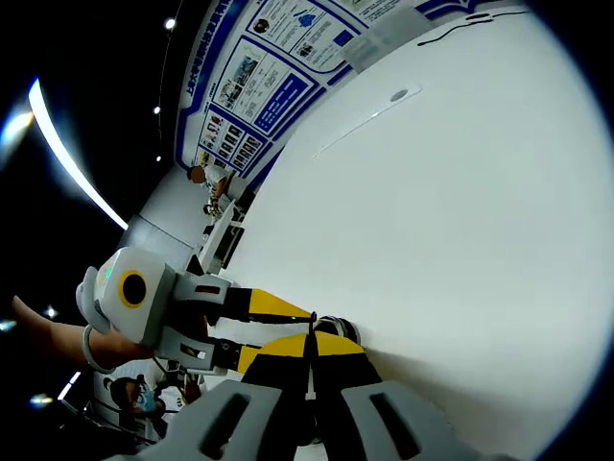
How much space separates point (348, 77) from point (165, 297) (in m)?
2.214

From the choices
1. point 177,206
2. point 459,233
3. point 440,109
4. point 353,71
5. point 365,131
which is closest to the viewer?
point 459,233

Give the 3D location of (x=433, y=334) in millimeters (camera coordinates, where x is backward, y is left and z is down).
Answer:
(-93, -71, 56)

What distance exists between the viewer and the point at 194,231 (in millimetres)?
4005

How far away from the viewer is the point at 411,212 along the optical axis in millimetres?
153

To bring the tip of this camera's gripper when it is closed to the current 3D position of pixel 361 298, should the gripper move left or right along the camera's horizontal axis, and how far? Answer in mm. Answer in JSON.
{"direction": "right", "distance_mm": 36}

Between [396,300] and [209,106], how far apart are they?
3.200 m

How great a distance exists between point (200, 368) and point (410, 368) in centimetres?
14.0

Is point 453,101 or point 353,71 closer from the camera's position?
point 453,101

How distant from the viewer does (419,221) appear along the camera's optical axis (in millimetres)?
142

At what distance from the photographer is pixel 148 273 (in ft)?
0.383

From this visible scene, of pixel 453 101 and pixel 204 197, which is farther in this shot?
pixel 204 197

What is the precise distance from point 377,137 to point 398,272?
0.704ft

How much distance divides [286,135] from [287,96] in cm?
62.6

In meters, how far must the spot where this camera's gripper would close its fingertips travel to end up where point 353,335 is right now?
0.026

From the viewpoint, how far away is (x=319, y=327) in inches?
5.56

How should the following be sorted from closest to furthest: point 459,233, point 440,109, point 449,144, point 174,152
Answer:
point 459,233 < point 449,144 < point 440,109 < point 174,152

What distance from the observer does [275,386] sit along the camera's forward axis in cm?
5.6

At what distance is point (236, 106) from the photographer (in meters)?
2.145

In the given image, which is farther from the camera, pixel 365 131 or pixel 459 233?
pixel 365 131

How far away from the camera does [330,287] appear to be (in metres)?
0.189

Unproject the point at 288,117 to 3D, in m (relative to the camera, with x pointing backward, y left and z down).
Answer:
(-2.191, 0.279, -1.485)

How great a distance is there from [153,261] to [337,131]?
44.4 centimetres

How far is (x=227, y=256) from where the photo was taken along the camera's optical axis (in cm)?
63.9

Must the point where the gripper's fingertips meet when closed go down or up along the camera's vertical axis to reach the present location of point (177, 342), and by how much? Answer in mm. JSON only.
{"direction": "down", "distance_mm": 20}

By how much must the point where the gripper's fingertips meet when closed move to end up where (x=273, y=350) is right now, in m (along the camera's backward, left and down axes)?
(0.045, 0.021, -0.011)

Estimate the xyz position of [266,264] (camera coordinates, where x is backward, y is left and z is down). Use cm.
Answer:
(-35.0, 7.8, 4.7)
